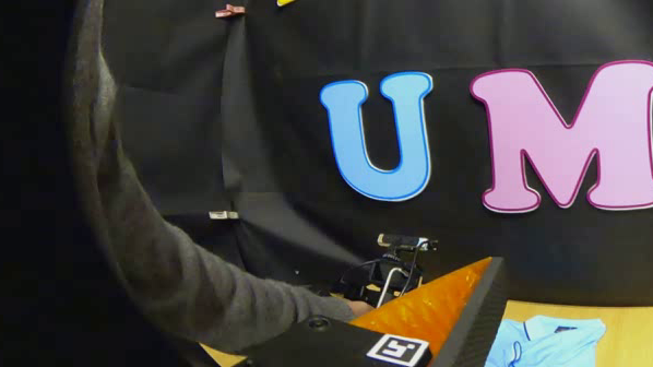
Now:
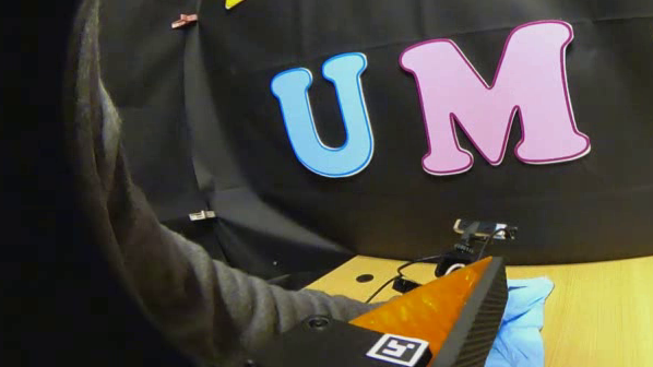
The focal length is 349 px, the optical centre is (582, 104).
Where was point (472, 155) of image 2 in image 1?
[540, 195]
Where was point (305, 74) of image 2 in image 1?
[360, 88]
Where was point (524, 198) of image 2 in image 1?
[590, 242]
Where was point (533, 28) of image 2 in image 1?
[621, 68]
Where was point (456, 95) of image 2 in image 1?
[530, 131]
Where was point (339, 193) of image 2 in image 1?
[384, 217]
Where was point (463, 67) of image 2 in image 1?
[541, 101]
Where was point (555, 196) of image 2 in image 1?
[622, 241]
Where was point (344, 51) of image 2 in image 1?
[407, 70]
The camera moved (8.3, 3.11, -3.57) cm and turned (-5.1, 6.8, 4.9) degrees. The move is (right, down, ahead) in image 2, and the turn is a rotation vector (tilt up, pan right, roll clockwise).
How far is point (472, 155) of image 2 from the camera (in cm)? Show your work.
Same point in image 1: (540, 195)
Lens distortion: too large to triangulate
Depth ≈ 69.4 cm
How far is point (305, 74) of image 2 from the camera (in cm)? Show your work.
Same point in image 1: (360, 88)
Lens distortion: too large to triangulate
Depth ≈ 63.8 cm
